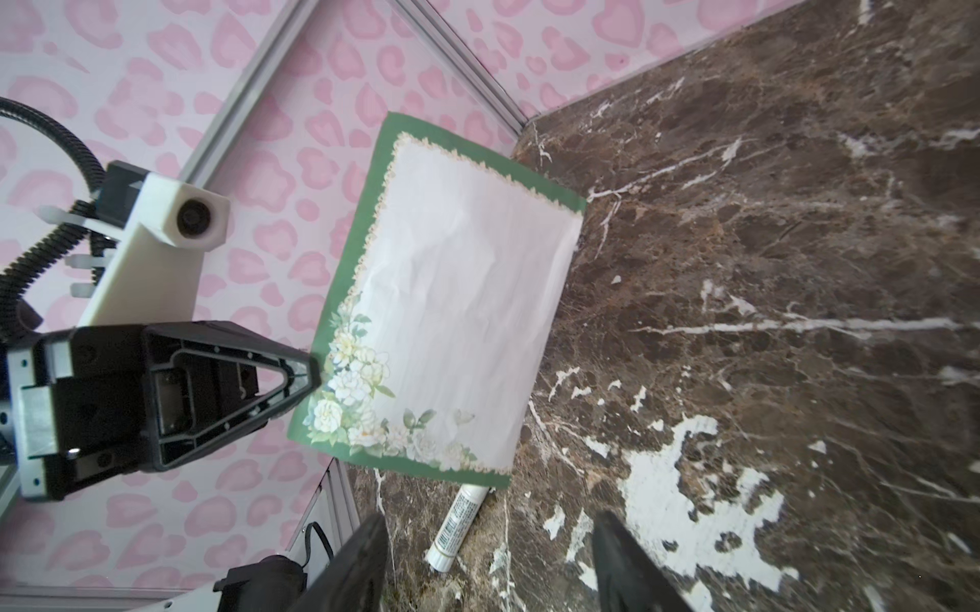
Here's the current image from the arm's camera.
In gripper-forward terms, how far away is the letter from the tips? Reply in plain English. Answer: In the pointing direction, the distance still to close between the jaws and the letter is 10.4 cm.
Is the letter right of the gripper or left of it? Reply in plain English. Answer: In the photo, the letter is found to the left of the gripper.
